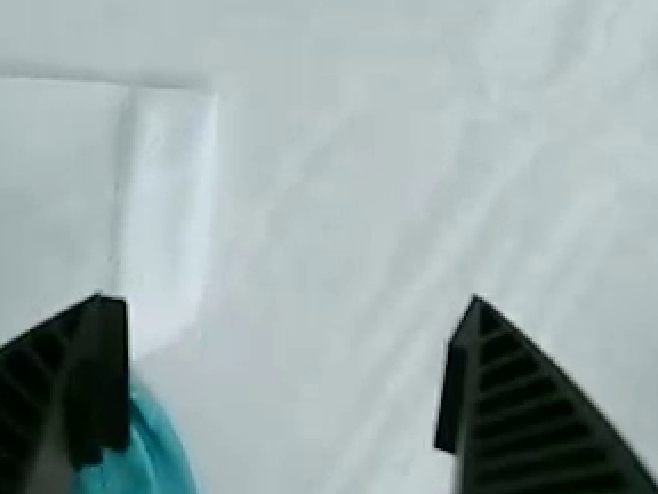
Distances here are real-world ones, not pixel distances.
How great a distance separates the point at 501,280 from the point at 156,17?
0.09 metres

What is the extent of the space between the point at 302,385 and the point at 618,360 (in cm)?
6.6

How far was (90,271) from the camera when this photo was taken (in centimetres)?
20.9

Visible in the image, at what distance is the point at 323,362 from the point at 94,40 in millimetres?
83

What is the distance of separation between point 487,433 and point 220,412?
126mm

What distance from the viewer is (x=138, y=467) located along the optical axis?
0.723 feet

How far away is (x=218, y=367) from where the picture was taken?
22.2 centimetres

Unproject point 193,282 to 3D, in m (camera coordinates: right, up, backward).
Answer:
(-0.028, -0.007, -0.214)

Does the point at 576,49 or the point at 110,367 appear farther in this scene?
the point at 576,49

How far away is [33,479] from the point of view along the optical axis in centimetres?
10.1

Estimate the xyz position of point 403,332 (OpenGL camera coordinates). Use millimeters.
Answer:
(15, -18, -224)

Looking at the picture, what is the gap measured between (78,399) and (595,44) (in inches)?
5.20

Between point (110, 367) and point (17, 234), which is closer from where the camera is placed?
point (110, 367)

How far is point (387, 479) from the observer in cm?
23.5

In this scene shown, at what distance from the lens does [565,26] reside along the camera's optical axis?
0.672 ft

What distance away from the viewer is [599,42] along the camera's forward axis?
0.678ft

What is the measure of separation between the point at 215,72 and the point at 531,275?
0.08 m

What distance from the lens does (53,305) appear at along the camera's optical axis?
211 mm

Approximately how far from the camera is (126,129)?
0.657ft

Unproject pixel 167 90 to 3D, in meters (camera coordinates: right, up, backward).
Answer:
(-0.031, 0.031, -0.199)
